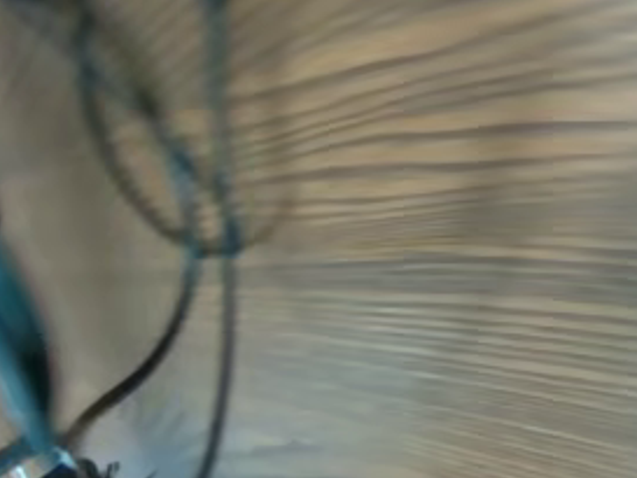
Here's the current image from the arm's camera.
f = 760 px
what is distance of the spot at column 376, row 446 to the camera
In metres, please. 0.308 metres
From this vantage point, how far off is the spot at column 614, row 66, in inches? 6.4 inches
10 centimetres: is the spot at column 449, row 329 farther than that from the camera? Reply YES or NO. YES
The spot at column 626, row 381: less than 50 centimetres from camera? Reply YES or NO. YES
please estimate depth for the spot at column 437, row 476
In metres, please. 0.284 metres
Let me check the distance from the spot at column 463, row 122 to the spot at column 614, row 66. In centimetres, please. 5.0 centimetres
